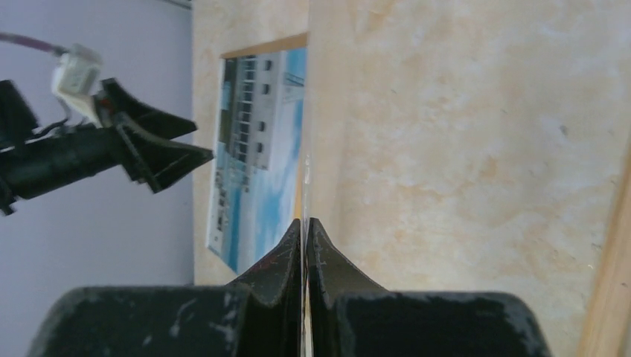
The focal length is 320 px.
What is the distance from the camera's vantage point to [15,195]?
33.6cm

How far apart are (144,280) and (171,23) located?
2.085ft

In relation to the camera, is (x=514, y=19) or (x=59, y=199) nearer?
(x=514, y=19)

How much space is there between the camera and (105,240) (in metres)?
0.711

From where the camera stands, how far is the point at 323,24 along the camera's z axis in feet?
1.383

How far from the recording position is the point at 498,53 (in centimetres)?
26.1

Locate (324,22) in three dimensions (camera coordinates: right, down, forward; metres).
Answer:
(0.011, -0.207, 0.420)

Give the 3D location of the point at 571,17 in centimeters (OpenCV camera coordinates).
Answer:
(18.1, -11.6, 22.6)

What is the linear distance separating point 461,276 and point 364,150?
165mm

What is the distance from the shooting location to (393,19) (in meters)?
0.339

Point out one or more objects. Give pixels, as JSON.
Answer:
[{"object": "thin clear sheet", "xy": [306, 171]}]

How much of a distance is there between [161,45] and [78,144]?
0.536 metres

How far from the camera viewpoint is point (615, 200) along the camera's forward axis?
0.683ft

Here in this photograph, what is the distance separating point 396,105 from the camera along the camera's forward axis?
33.6 cm

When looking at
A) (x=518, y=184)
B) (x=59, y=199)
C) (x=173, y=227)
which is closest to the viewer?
(x=518, y=184)

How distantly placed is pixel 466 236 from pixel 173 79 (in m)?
0.777

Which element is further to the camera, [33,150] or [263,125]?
[263,125]

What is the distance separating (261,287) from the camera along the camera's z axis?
7.4 cm
